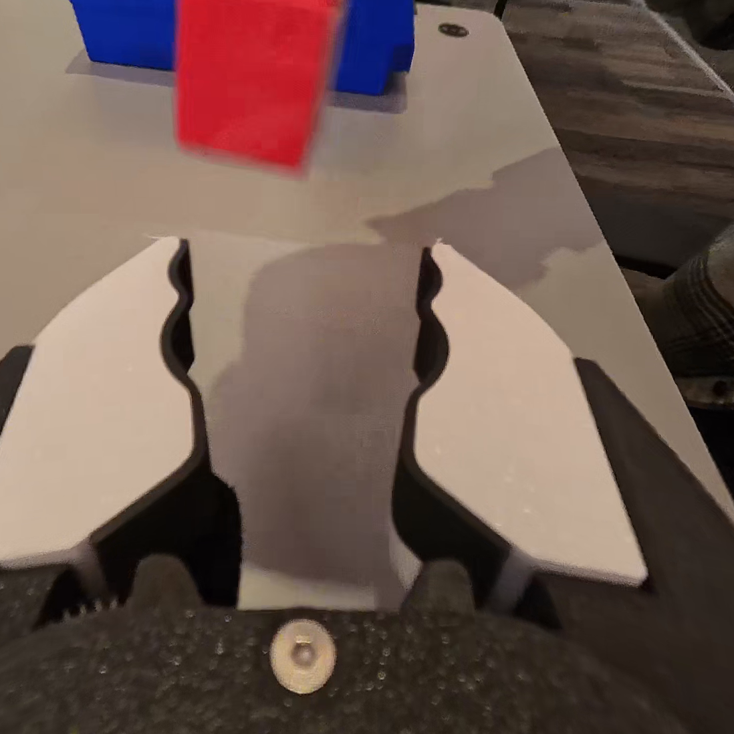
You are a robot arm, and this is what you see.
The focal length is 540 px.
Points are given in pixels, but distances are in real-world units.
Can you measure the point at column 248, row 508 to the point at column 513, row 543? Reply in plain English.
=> Roughly 180 millimetres.
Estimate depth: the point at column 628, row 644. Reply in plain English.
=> Depth: 63 millimetres.
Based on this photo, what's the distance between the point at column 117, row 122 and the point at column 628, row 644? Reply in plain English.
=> Close to 439 millimetres.
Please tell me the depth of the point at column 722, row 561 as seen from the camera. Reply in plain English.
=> The camera is 71 millimetres from the point at column 722, row 561.
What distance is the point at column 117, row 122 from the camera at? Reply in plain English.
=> Depth: 374 millimetres.
